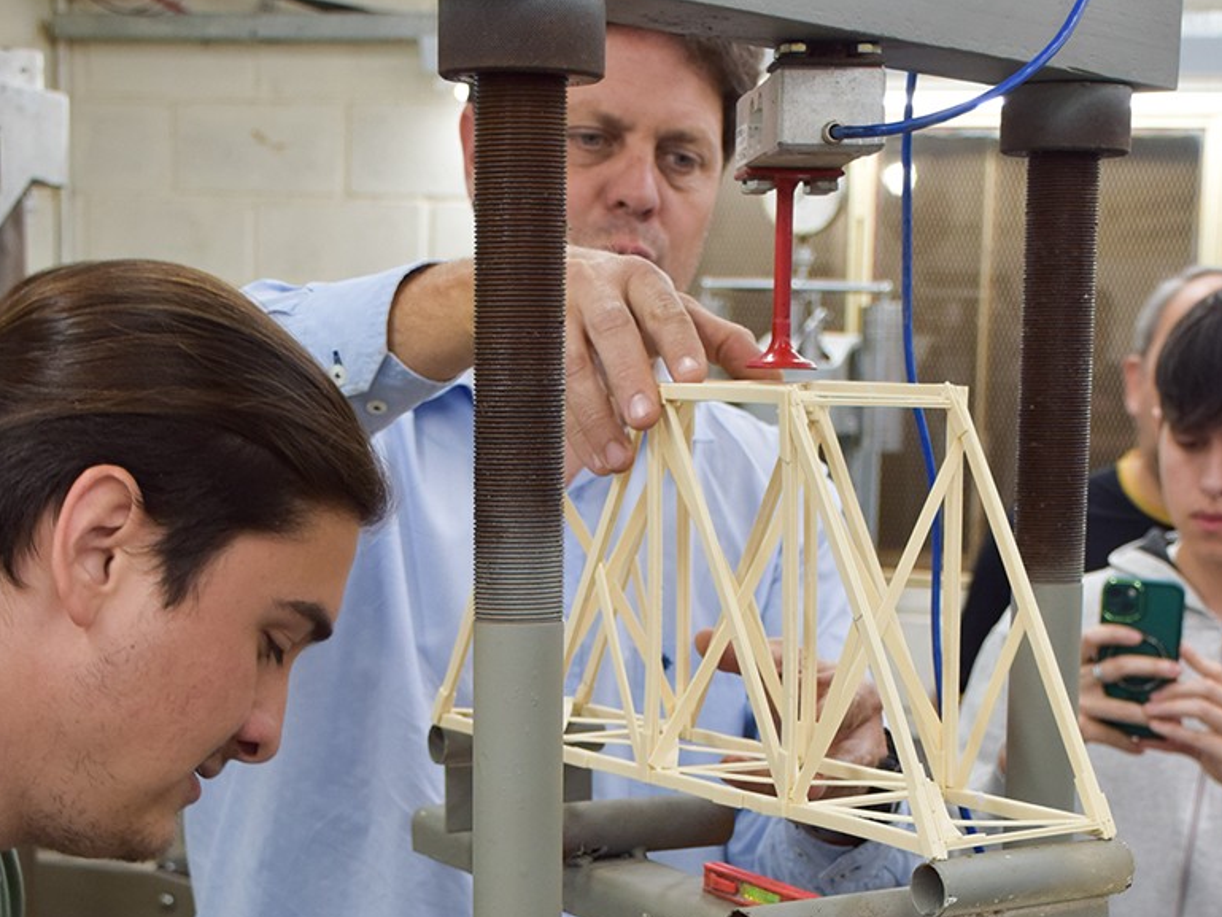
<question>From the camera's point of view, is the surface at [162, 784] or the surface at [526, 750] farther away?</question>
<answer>The surface at [162, 784].</answer>
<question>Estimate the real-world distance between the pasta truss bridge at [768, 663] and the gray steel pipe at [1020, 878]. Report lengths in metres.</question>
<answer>0.31 m.</answer>
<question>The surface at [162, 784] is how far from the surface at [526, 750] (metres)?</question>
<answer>0.44 m.</answer>
